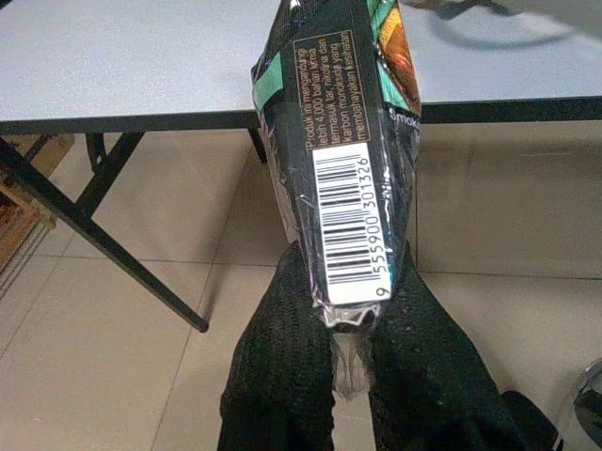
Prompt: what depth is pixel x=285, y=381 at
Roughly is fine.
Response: Close to 6 centimetres.

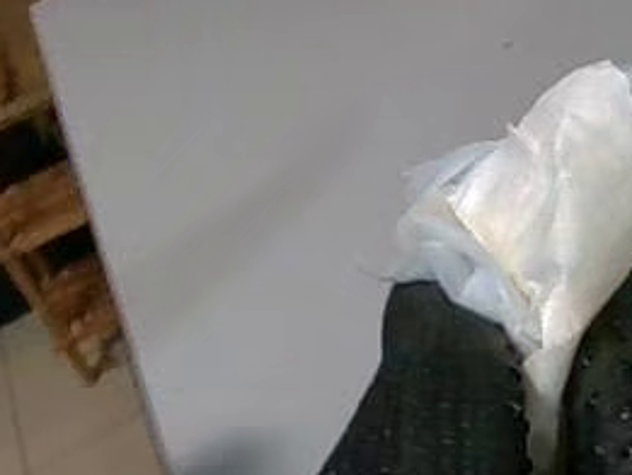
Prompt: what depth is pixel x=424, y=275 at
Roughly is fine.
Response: Close to 9 centimetres.

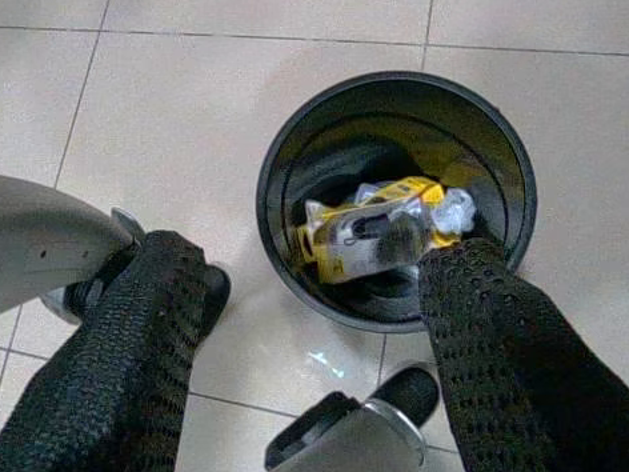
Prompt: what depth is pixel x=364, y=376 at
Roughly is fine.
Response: Close to 68 centimetres.

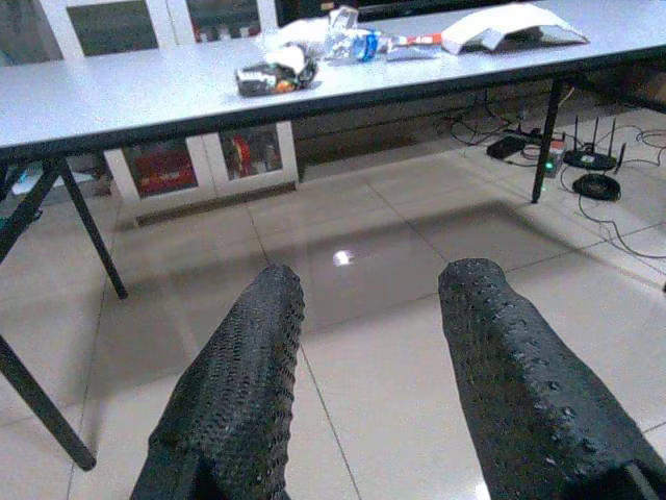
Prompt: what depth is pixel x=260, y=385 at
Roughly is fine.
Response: Close to 6 centimetres.

